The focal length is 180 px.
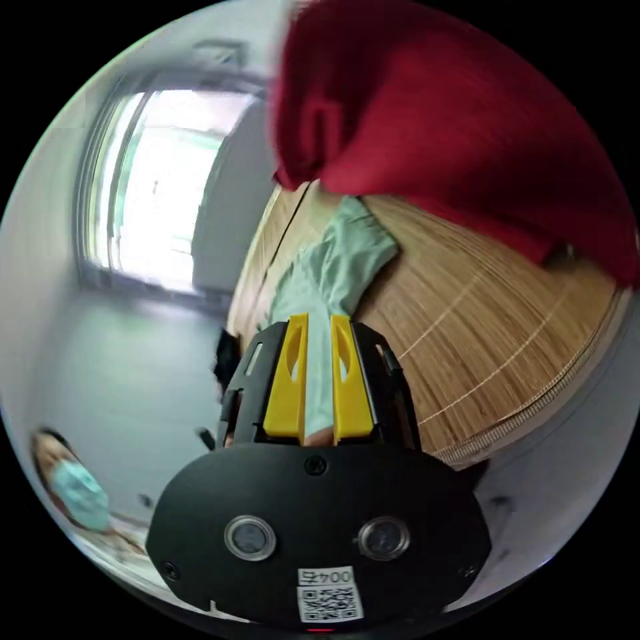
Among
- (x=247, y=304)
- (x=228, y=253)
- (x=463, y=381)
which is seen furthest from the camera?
(x=228, y=253)

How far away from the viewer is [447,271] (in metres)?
0.222

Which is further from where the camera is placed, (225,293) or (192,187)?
(225,293)

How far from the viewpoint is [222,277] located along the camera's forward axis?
2745 millimetres

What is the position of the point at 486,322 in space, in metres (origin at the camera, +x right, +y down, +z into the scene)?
(0.201, -0.004, 0.169)

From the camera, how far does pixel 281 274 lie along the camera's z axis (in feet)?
2.736

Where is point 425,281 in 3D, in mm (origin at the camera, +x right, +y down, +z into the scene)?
(162, -70, 255)

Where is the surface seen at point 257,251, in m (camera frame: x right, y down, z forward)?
(-0.564, -0.669, 1.519)

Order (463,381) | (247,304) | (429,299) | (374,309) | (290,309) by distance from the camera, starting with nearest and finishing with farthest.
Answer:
(463,381)
(429,299)
(374,309)
(290,309)
(247,304)

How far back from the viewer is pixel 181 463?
1.386 m

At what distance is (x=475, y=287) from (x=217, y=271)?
10.534 feet

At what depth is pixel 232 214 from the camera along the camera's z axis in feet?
7.059

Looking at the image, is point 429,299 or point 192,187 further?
point 192,187

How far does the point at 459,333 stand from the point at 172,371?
113.26 inches

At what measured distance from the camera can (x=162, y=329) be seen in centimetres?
221.7

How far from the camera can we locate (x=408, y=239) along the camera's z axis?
11.32 inches

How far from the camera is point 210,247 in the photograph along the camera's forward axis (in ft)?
7.790

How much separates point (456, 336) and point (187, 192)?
10.352ft

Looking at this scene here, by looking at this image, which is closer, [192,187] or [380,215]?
[380,215]

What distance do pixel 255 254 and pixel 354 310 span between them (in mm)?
1468

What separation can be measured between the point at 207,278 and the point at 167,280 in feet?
2.616

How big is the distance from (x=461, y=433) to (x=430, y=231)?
299mm

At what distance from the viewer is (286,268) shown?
790 millimetres
